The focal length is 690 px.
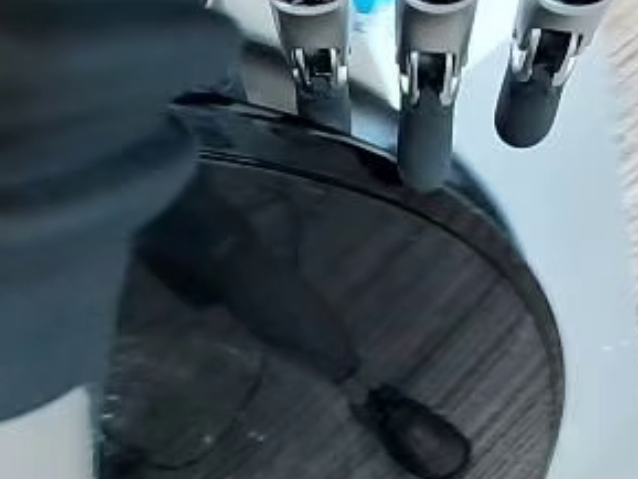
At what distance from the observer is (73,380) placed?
0.07 metres

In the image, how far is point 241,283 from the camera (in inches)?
8.01

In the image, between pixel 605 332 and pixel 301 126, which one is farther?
pixel 605 332

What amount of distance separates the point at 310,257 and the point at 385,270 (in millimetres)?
28

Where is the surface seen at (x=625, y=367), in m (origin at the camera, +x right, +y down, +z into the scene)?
(0.149, 0.062, 0.325)

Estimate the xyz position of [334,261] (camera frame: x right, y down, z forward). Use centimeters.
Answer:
(0.5, 0.7, 20.7)

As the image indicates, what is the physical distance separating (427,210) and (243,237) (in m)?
0.06

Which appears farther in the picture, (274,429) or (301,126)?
(274,429)

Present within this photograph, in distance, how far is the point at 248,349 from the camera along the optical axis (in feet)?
0.72

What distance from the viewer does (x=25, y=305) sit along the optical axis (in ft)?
0.20

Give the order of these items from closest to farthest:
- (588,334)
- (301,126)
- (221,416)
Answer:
(301,126), (221,416), (588,334)

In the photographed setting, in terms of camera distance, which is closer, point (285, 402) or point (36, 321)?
point (36, 321)

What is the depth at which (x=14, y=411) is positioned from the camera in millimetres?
64

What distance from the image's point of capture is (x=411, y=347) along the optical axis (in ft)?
0.80

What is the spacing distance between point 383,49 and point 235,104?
0.04 meters

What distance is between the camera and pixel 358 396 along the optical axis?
0.827 feet

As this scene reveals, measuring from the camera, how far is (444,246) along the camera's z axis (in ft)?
0.73

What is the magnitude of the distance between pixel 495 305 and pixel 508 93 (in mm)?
108

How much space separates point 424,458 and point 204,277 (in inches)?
5.57

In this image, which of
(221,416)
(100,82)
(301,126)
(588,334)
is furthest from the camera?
(588,334)

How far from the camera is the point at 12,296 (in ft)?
0.19

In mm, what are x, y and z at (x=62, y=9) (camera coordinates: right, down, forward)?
(-18, -16, 52)

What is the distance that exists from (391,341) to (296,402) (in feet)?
0.13
